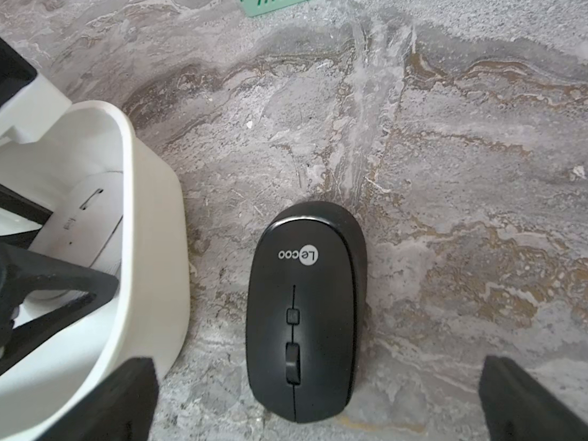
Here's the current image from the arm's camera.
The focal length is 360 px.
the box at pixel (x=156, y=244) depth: 18.7 centimeters
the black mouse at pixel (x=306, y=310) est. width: 5.9 centimeters
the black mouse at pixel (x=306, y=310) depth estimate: 16.9 centimeters
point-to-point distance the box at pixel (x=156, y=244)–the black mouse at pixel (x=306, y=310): 8.4 centimeters
